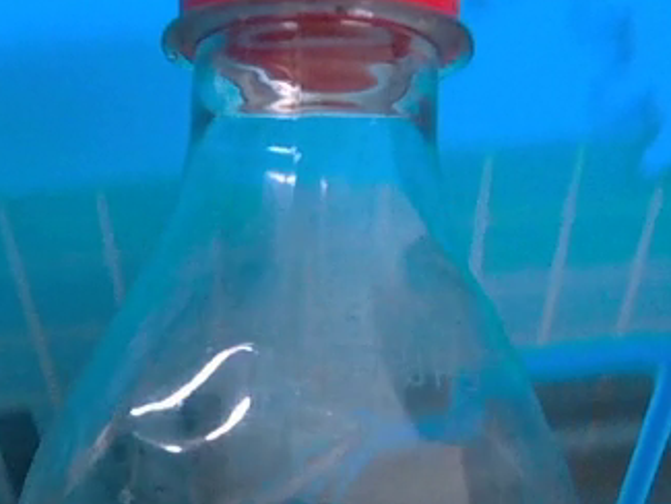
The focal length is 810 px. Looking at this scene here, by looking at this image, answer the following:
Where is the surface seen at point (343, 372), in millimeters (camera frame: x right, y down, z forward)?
(1, 10, 67)

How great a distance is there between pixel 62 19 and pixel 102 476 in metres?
0.232

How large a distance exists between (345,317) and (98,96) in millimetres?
235

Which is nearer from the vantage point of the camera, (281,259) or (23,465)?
(281,259)

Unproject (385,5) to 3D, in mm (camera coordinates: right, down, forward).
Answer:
(4, -23, 78)

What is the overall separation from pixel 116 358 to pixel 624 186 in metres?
0.304

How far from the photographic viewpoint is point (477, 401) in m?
0.070

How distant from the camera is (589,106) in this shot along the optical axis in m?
0.319

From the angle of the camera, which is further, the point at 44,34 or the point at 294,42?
the point at 44,34

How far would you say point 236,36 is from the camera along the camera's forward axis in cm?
8.0

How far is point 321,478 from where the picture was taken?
6.3cm

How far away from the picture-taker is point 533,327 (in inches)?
14.76

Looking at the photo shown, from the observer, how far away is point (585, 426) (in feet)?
1.372

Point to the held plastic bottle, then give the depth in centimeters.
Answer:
(300, 474), 6.3 centimeters

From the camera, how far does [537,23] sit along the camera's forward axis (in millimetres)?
298

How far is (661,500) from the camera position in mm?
462

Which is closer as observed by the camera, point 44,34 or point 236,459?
point 236,459

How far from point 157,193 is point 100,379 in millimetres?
239
